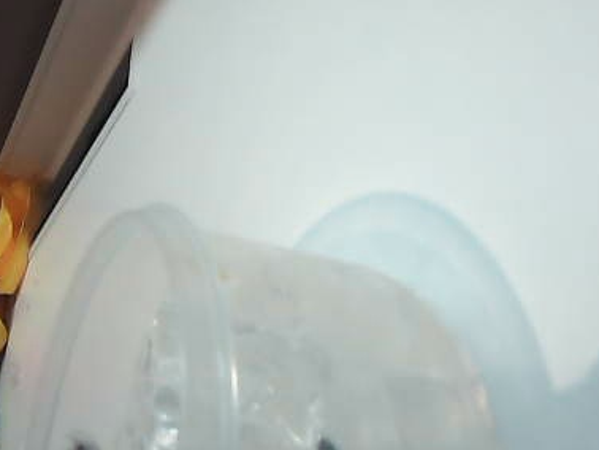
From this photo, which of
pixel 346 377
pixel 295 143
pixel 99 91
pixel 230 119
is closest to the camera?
pixel 346 377

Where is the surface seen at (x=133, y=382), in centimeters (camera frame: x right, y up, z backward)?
(-5.1, -4.8, -22.4)

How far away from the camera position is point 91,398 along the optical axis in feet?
0.774

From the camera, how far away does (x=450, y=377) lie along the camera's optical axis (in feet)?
0.559

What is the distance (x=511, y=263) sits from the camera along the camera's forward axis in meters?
0.171

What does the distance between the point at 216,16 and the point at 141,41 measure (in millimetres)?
166

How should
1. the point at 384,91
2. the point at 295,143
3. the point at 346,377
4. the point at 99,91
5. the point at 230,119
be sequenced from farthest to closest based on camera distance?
1. the point at 99,91
2. the point at 230,119
3. the point at 295,143
4. the point at 384,91
5. the point at 346,377

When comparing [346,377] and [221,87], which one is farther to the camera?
[221,87]

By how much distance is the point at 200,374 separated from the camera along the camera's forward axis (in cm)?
14.5

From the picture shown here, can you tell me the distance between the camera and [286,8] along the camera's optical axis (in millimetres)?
317

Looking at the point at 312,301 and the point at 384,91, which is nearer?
the point at 312,301

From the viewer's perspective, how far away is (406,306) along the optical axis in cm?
18.7

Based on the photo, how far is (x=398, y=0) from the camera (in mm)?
236

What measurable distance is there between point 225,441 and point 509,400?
66 millimetres

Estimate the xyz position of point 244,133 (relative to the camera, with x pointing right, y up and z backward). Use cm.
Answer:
(-2.5, 4.2, -32.9)

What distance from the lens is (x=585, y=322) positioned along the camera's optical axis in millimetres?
151

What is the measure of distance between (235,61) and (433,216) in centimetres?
19.2

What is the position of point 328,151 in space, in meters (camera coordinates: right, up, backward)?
(0.011, 0.026, -0.257)

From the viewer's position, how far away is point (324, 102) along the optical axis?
26.8 cm

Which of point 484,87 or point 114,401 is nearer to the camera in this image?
point 484,87

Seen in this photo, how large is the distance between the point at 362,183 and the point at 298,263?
0.060 meters

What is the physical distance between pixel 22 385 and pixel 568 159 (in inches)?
25.01

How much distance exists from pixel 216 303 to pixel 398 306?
5.6cm
